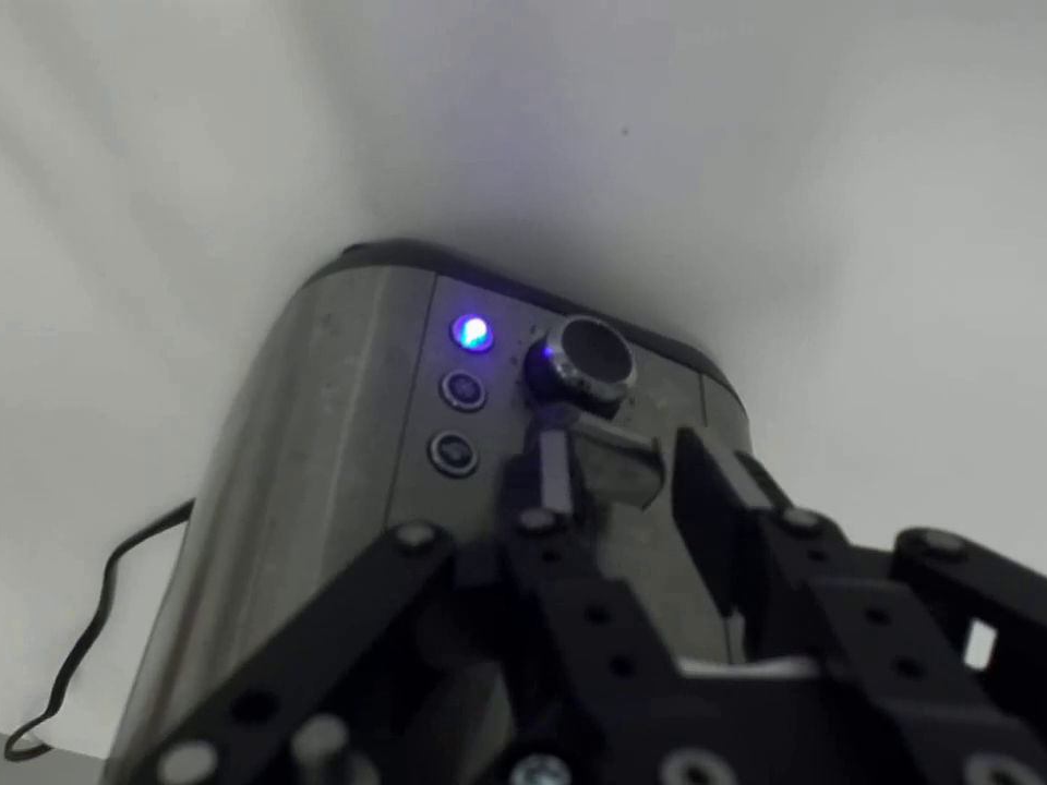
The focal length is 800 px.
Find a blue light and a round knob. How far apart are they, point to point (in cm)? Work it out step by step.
Blue light: pixel (469, 328), depth ≈ 20.4 cm
Round knob: pixel (580, 366), depth ≈ 19.3 cm
Difference across the image ≈ 2.9 cm
Depth difference = 20.4 − 19.3 = 1.1 cm
Distance = √(difference across the image² + depth difference²) = √(2.9² + 1.1²) = 3.1 cm
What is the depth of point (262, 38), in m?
0.204
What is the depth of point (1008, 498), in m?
0.303
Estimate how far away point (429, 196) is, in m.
0.232
